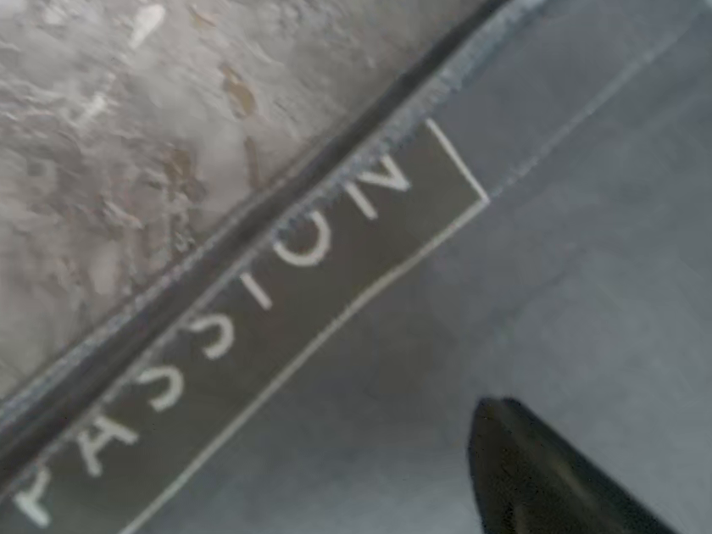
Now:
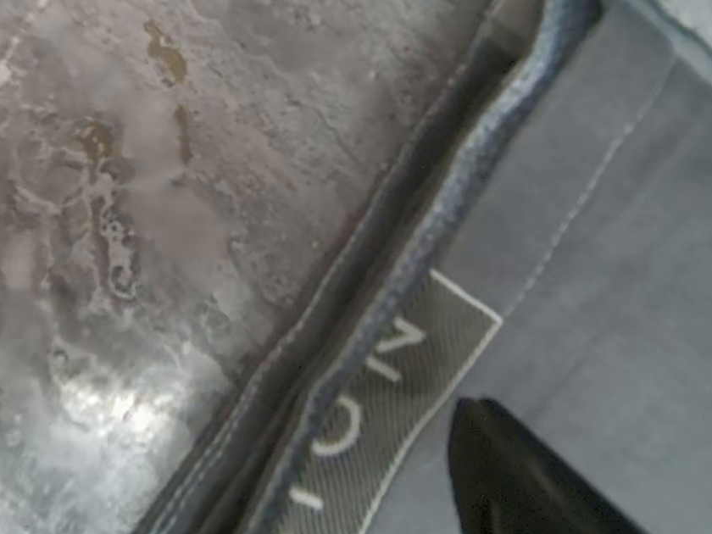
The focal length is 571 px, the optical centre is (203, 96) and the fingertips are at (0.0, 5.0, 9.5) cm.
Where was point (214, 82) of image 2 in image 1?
[279, 116]
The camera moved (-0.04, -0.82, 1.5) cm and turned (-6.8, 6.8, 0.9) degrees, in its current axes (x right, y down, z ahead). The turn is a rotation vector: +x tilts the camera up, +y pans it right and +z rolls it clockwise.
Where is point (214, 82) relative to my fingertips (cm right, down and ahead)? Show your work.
Match in image 1: (279, 116)
Lens distortion: small
With the camera's turn undone = (279, 116) rotated by (6.8, -6.8, -0.9) degrees = (211, 47)
Shift in y = 47 - 82 = -35 px
Pixels from centre = 47 - 96 = -49 px
Depth = (focal length · move down - pixels from centre · move ahead) / shift = (571 · (-0.82) - (-49) · 1.5) / (-35) = (-468.22 - (-73.5)) / (-35) = -394.72 / (-35) = 11.3 cm
Right of the camera = (x - centre x) · depth / focal length = (214 - 203) · 11.3 / 571 = 0.2 cm
Down from the camera = (y - centre y) · depth / focal length = (82 - 96) · 11.3 / 571 = -0.3 cm
From the fingertips = (right, down, depth) - fingertips = (0.2, -0.3, 11.3) - (0.0, 5.0, 9.5) = (0.2, -5.3, 1.8) cm
Between the fingers? no
